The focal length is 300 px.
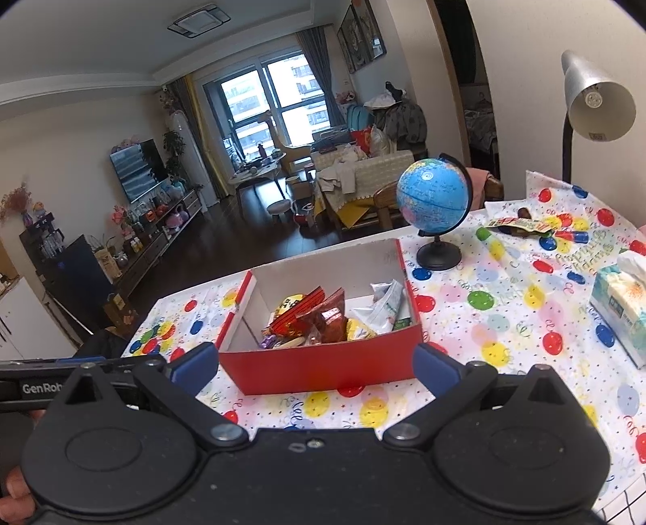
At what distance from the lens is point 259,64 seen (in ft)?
12.86

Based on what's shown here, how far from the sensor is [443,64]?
1.60 metres

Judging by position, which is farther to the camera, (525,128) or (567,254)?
(525,128)

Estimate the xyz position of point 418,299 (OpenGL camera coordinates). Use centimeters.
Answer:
(17.6, -4.3, -50.4)

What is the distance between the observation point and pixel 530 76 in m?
0.63

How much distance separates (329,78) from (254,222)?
2.69 metres

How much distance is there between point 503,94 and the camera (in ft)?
2.71

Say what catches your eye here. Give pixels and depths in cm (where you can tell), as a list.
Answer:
- grey metal desk lamp (594, 97)
- pale blue tissue pack (620, 303)
- black stand (439, 256): 57.0 cm

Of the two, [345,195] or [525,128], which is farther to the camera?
[345,195]

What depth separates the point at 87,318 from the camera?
1.92 metres

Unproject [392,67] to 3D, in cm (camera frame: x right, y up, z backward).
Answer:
(60.6, 167.1, -195.4)

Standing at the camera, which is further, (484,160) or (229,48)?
(229,48)

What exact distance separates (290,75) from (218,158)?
72.87 inches

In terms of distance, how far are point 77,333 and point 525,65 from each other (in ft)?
10.79

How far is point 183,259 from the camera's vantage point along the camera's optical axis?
10.247 ft

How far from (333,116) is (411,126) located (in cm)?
294.2

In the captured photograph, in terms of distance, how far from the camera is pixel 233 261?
2.72m

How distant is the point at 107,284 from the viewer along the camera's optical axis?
84.76 inches
